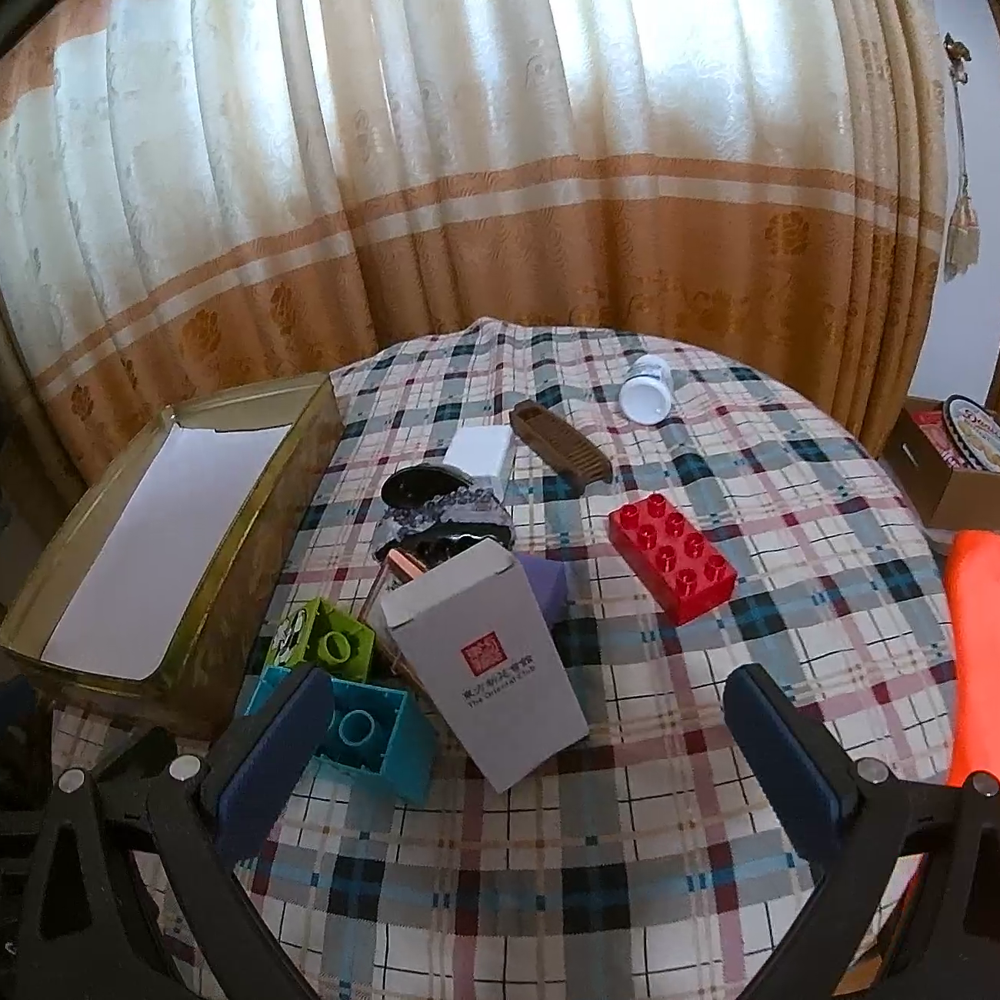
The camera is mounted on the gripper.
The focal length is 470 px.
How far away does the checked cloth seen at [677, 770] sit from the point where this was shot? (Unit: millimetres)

Maybe 144 millimetres.

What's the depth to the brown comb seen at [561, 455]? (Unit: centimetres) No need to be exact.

Roughly 28 centimetres.

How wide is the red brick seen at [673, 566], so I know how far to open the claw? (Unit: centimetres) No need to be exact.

Just about 3 centimetres.

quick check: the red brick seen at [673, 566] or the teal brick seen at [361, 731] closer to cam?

The nearer one is the teal brick.

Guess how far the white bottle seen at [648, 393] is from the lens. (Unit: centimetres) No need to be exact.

The camera is 29 centimetres from the white bottle seen at [648, 393].

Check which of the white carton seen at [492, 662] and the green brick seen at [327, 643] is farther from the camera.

the green brick

